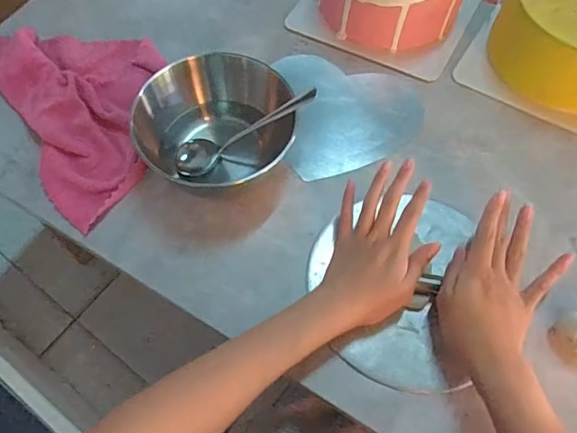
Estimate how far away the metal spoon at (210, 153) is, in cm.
47.8
